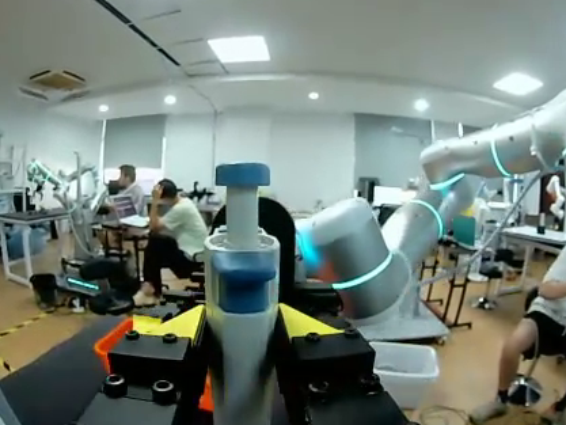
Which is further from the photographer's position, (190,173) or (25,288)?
(190,173)

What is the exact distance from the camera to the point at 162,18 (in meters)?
1.970

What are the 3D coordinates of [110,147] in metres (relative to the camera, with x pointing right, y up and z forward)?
(-3.662, 1.396, 5.271)

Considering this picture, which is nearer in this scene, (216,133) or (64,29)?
(64,29)

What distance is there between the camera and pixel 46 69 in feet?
7.878

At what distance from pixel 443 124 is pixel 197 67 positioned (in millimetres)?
4804

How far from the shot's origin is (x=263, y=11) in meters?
2.047

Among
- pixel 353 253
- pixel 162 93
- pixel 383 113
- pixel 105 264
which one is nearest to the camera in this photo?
pixel 353 253

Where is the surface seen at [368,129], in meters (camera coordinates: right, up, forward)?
(1.672, 1.546, 5.200)

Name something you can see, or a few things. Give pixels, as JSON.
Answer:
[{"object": "pipette", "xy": [242, 322]}]

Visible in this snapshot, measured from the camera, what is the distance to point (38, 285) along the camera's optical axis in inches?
69.89

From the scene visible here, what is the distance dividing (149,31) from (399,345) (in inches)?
129.03

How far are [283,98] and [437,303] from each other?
3.739m

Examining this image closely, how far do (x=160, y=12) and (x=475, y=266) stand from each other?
4.685 meters

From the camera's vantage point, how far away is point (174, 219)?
2.261 metres

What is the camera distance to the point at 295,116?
5.158 meters

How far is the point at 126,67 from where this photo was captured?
9.623 feet

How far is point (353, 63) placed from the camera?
3.129 meters
